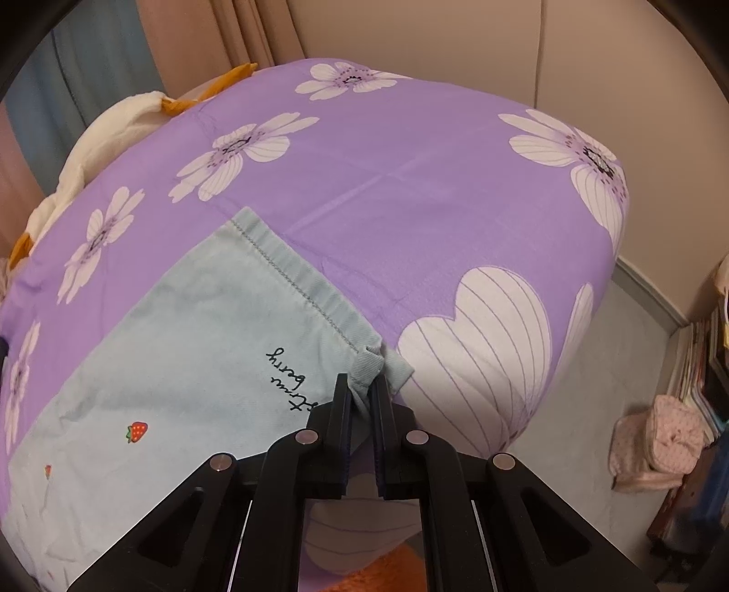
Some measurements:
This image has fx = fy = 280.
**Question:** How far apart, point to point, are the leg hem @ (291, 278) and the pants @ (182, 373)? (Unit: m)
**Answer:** 0.084 meters

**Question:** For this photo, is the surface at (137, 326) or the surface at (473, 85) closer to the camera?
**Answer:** the surface at (137, 326)

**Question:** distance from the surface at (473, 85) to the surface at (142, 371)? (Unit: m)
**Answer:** 1.000 meters

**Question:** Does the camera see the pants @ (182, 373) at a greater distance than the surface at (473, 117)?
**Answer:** no

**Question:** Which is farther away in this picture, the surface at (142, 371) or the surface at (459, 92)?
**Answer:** the surface at (459, 92)

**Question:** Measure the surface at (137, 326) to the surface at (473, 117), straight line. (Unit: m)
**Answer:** 0.393 meters

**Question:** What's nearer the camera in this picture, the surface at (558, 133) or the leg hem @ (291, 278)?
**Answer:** the leg hem @ (291, 278)

